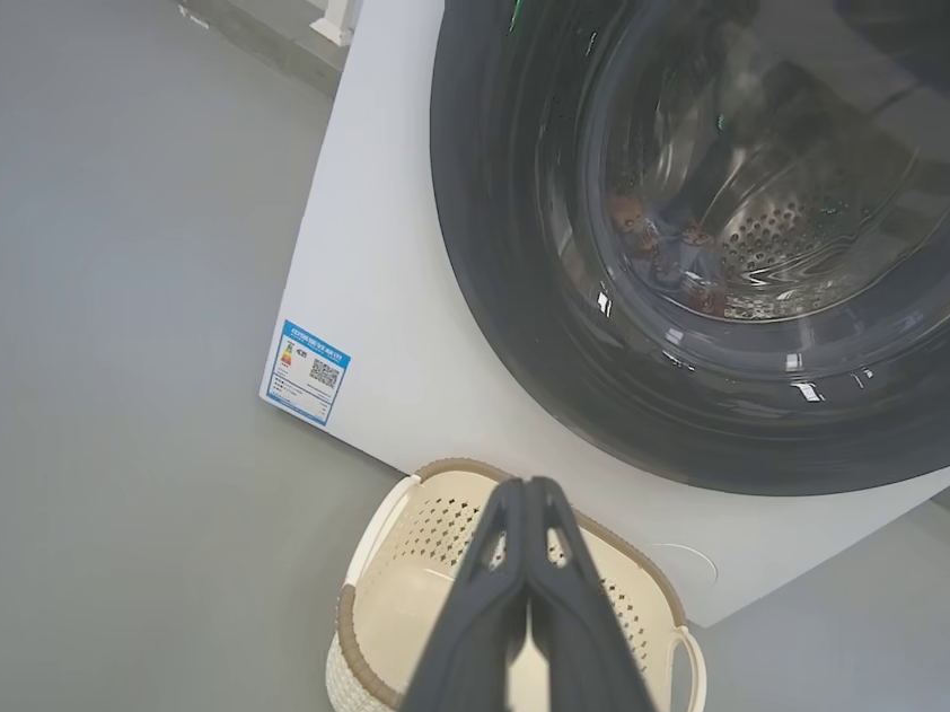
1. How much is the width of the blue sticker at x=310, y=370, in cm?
The blue sticker at x=310, y=370: about 7.1 centimetres.
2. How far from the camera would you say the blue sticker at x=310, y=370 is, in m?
I'd estimate 0.532 metres.
